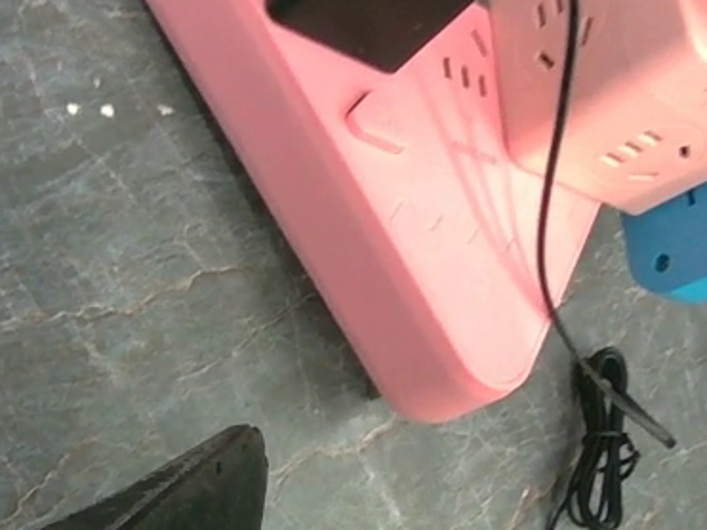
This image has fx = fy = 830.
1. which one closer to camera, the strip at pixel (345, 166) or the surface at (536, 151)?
The strip at pixel (345, 166) is closer to the camera.
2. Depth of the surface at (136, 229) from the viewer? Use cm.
Its depth is about 19.9 centimetres.
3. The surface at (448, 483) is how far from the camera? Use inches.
Somewhere near 9.3 inches.
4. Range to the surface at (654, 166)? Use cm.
Somewhere near 22.0 centimetres.
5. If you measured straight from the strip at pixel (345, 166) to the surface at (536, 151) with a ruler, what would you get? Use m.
Straight line: 0.057 metres.
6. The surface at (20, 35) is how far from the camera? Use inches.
Its depth is about 7.6 inches.
